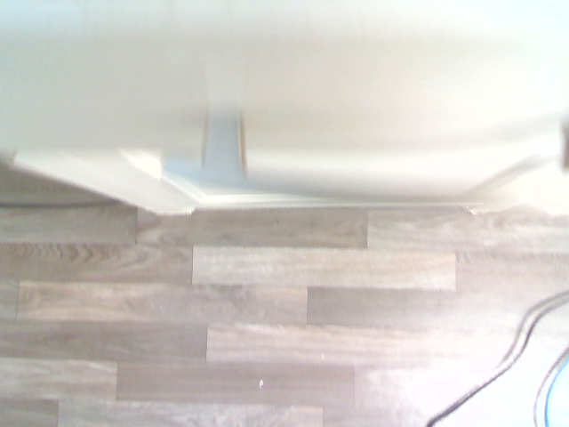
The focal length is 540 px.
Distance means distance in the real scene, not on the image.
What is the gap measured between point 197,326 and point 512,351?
52.5 centimetres

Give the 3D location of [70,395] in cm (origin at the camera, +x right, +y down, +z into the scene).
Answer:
(-36.2, 31.5, 91.7)

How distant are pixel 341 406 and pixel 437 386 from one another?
162 mm

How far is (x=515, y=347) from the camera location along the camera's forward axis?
0.90 m

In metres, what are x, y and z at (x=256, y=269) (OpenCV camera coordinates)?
(-0.050, 0.105, 0.921)

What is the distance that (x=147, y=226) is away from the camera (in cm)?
93.2

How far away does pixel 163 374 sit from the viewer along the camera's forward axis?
0.91 m

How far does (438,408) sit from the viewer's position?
2.935ft

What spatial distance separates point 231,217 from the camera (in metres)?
0.93

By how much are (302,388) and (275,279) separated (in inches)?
7.29

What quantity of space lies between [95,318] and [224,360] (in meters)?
0.23

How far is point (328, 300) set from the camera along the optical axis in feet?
3.00

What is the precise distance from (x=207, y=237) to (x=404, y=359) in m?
0.39

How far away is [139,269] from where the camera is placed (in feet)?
3.04

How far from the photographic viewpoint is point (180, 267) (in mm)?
925

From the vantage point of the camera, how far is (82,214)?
0.94 m

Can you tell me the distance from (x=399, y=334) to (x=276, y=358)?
0.687ft

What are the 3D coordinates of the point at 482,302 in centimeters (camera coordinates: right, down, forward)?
(32.7, 15.7, 90.4)
